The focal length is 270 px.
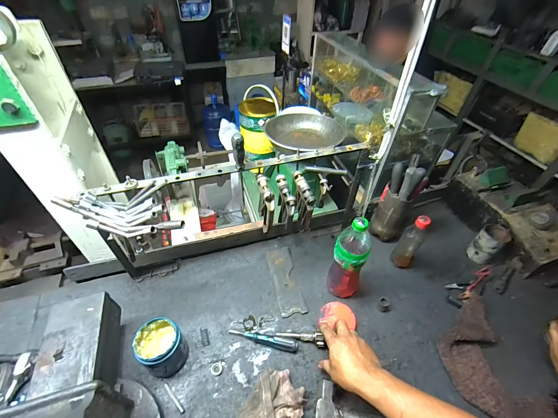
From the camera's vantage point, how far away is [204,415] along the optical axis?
1.839ft

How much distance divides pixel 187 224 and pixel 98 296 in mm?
428

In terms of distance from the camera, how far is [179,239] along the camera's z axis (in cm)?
94.6

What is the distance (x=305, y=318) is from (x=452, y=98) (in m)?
1.953

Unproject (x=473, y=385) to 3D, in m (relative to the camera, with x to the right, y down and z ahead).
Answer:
(0.425, 0.386, 0.601)

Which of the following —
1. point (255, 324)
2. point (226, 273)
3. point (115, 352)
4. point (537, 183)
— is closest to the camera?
point (115, 352)

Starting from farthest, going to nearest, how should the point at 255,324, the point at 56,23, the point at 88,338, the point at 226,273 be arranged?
the point at 56,23 > the point at 226,273 > the point at 255,324 > the point at 88,338

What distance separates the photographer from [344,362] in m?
0.519

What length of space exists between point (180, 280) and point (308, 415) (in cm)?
45.9

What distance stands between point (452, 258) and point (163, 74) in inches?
92.90

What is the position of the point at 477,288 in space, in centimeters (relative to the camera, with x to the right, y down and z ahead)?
(54.1, 21.8, 74.9)

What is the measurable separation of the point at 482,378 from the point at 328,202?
66.1 centimetres

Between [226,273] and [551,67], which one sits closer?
[226,273]

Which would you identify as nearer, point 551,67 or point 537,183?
point 551,67

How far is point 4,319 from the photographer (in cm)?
67.8

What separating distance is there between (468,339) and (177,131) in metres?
2.669

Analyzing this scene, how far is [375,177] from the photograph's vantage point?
90.8 centimetres

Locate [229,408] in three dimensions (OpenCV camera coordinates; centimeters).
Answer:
(-10.2, 41.5, 57.0)

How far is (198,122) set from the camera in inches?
105.52

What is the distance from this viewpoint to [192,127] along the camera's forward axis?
2.605 m

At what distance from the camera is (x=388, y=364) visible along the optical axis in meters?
0.630

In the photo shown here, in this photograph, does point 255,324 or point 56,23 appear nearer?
point 255,324

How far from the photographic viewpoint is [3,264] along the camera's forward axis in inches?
36.31
